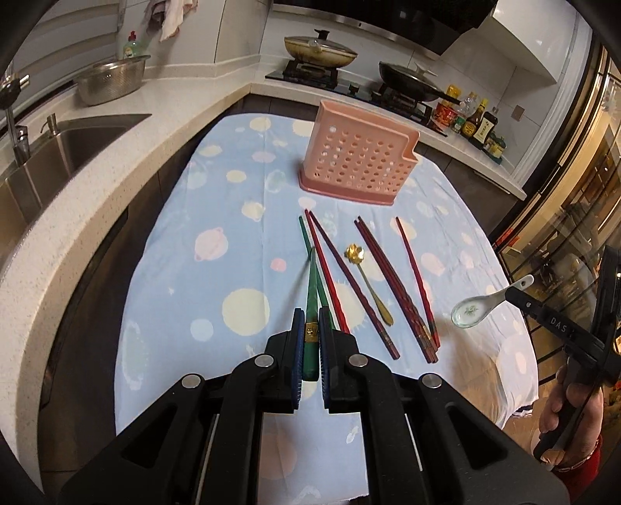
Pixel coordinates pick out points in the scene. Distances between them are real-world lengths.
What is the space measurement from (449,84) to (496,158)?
50.1 cm

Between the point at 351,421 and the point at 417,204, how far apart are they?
16.99 inches

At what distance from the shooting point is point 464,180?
0.839 metres

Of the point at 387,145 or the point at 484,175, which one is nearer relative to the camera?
the point at 387,145

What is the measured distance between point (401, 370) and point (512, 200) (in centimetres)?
116.2

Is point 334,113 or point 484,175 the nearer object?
point 334,113

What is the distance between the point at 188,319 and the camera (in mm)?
214

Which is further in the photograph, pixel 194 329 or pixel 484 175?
pixel 484 175

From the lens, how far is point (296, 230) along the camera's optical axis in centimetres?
32.6

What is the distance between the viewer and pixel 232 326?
22.4cm

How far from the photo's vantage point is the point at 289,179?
39.7cm

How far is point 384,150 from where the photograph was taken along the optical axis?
1.093ft

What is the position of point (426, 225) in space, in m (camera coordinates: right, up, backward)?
(0.225, 0.052, -0.428)

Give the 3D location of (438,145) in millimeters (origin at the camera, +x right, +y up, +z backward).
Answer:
(471, 394, -734)

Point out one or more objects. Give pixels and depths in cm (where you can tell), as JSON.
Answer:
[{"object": "white spoon", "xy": [481, 309], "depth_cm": 23.4}, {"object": "pale tablecloth", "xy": [217, 280], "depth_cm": 25.1}, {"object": "pink holder", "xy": [359, 163], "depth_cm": 35.4}, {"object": "counter", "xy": [97, 187]}, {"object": "green chopstick", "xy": [311, 311]}]

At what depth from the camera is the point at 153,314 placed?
0.204m

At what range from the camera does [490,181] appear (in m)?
0.803

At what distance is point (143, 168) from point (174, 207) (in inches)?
3.12
